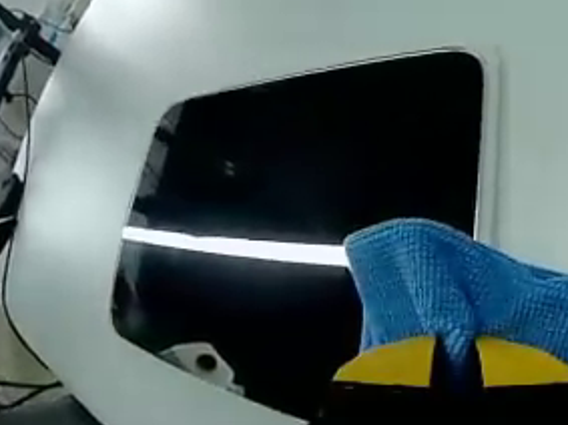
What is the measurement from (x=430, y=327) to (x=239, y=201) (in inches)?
4.92

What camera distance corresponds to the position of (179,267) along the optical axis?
0.23 meters

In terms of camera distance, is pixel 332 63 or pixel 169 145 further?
pixel 169 145

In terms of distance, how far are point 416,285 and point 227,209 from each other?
0.12 metres

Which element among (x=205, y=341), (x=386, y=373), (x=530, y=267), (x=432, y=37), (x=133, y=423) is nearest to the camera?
(x=386, y=373)

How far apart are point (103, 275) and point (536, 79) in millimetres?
296

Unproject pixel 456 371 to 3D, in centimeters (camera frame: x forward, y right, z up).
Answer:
(9.5, 4.0, -4.1)

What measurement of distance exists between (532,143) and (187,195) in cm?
18.2

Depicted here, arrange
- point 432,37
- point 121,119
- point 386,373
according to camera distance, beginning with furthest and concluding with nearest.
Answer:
point 121,119
point 432,37
point 386,373

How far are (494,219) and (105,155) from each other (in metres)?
0.33

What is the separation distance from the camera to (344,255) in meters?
0.16

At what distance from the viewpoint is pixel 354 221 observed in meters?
0.16

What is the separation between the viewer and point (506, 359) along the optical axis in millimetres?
84

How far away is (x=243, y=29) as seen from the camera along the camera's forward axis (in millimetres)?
277

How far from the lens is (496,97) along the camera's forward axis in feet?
0.46

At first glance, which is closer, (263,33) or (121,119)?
(263,33)

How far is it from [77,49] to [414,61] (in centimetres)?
63.7

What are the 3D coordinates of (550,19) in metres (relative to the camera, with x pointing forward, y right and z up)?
(0.138, 0.108, 0.082)

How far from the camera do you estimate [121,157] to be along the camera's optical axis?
0.33 meters

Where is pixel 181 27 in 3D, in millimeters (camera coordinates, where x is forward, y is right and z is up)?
(349, -102, 157)

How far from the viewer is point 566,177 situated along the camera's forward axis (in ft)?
0.39

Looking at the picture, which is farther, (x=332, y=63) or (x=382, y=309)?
(x=332, y=63)

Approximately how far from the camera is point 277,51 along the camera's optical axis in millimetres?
239
